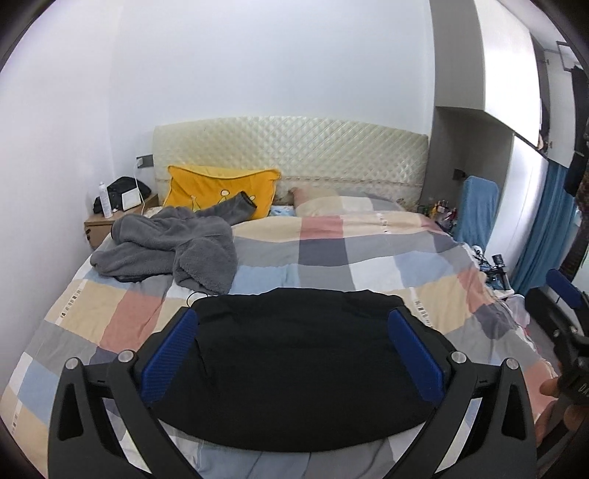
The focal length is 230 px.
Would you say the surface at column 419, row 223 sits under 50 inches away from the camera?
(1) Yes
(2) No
1
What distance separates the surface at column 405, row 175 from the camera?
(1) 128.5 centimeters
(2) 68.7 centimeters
1
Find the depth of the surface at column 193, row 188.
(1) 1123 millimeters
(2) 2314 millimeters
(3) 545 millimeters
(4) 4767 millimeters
1
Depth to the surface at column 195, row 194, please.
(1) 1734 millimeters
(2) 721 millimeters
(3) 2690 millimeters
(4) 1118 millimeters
4
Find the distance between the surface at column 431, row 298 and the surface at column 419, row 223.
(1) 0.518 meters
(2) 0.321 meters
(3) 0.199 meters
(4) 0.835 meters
1
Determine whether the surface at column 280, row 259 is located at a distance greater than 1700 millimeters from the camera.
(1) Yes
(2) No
2
